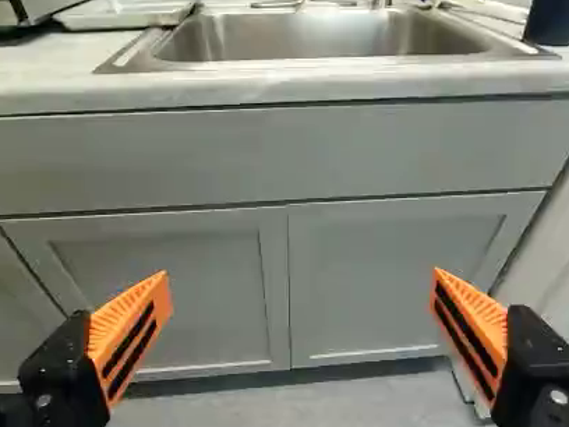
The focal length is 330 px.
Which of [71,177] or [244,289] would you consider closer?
[71,177]

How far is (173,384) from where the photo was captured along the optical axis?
0.95 meters

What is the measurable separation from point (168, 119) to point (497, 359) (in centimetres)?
42.8

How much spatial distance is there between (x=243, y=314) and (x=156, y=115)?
0.48 m

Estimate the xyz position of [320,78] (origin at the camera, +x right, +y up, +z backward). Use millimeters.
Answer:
(45, 171, -415)

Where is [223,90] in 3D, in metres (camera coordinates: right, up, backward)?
(-0.076, 0.155, -0.416)

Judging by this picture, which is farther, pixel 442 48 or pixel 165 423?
pixel 165 423

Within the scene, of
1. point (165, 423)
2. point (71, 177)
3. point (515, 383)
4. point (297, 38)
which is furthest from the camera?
point (165, 423)

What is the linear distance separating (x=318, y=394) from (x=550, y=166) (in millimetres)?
778

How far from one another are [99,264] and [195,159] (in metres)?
0.30

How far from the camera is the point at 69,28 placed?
0.63m

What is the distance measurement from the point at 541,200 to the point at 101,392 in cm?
74.6

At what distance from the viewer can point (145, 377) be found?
2.912ft

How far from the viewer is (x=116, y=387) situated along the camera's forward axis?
0.14 metres

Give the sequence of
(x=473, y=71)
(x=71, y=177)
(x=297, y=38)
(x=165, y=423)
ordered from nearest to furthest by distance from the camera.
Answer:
(x=473, y=71) < (x=71, y=177) < (x=297, y=38) < (x=165, y=423)

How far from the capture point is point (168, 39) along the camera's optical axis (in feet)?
1.84

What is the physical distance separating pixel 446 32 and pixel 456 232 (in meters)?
0.40

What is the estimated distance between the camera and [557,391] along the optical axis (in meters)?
0.11

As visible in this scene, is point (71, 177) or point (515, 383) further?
point (71, 177)

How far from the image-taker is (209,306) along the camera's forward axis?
0.72m

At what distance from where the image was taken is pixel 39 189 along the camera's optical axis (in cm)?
49.6

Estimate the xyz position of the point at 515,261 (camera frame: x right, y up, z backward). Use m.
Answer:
(0.498, -0.104, -0.698)

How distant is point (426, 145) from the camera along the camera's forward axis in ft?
1.59
